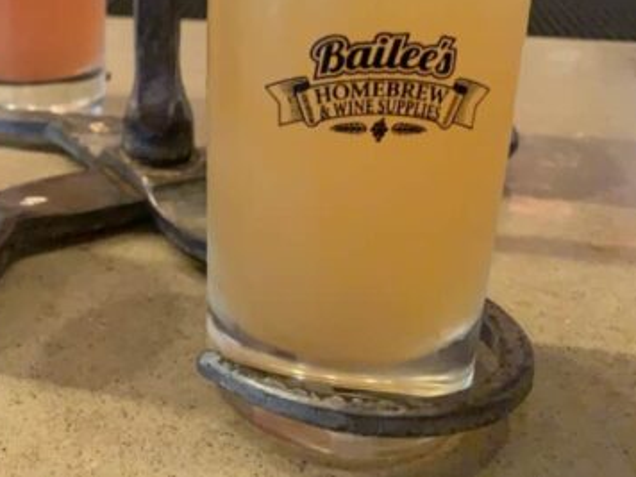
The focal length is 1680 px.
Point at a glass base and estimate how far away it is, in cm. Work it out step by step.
Location: (367, 379)
Edge pixels: (213, 347), (470, 376)
Span in pixels = √((470 - 213)² + (376 - 347)²) = 259 px
Actual span ≈ 4.9 cm
Distance = focal length × actual span / span in pixels = 1680 × 4.9 / 259 = 31.8 cm
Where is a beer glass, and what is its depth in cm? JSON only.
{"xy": [361, 118], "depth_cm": 30.2}
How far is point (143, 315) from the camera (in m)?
0.368
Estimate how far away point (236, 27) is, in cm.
31.4
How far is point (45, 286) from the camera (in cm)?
38.5
